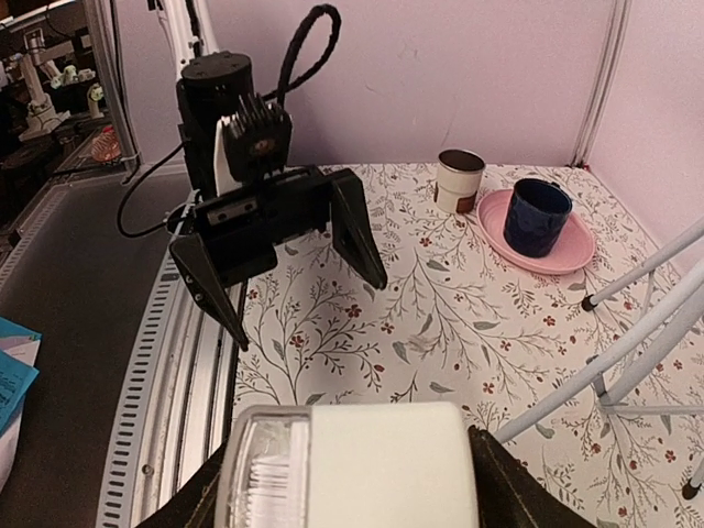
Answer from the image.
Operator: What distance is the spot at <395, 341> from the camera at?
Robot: The spot at <395, 341> has a depth from the camera of 41.2cm.
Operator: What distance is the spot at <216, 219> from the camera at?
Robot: The spot at <216, 219> has a depth from the camera of 24.6cm.
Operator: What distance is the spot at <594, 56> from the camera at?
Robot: The spot at <594, 56> has a depth from the camera of 61.6cm.
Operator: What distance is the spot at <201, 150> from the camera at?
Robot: The spot at <201, 150> has a depth from the camera of 28.4cm.
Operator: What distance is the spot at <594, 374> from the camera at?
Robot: The spot at <594, 374> has a depth from the camera of 21.8cm.
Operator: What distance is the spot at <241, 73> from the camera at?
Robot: The spot at <241, 73> has a depth from the camera of 24.7cm.
